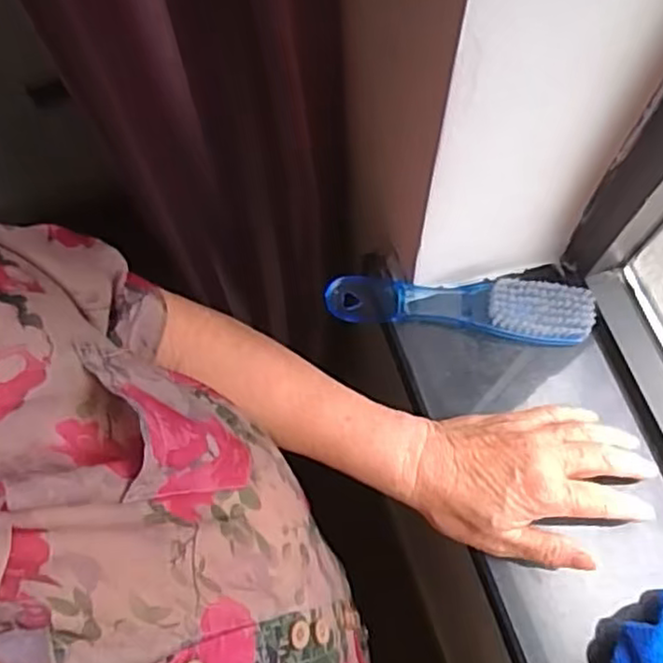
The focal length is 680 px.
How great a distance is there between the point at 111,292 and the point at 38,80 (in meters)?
1.042

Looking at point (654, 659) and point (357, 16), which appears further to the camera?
point (357, 16)

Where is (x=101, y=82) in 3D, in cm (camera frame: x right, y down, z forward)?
(-18.6, -20.2, 56.3)

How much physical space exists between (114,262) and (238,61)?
23.7cm

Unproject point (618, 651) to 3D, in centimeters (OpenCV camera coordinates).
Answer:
(17.3, 19.2, 40.1)

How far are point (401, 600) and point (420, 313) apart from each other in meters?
0.920

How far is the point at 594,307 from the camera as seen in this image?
477mm

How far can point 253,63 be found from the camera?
0.544m

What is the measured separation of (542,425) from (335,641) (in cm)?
19.1

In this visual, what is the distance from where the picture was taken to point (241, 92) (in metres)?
0.575

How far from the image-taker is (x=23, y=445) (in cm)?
27.1

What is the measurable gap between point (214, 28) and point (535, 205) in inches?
10.70

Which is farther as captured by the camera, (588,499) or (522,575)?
(522,575)

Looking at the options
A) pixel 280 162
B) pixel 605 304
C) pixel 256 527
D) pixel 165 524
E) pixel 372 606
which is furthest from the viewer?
pixel 372 606

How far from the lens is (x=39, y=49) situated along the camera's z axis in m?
1.191

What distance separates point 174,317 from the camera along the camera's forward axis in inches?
16.68

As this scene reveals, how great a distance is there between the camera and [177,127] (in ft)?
1.991

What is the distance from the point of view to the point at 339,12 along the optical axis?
0.493m

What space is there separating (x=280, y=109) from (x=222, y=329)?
0.246 m

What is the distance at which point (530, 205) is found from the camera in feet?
1.413

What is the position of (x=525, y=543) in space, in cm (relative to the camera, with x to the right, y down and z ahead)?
(11.9, 13.0, 41.2)

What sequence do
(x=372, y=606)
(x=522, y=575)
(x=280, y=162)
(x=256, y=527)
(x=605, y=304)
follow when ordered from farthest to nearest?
(x=372, y=606) → (x=522, y=575) → (x=280, y=162) → (x=605, y=304) → (x=256, y=527)
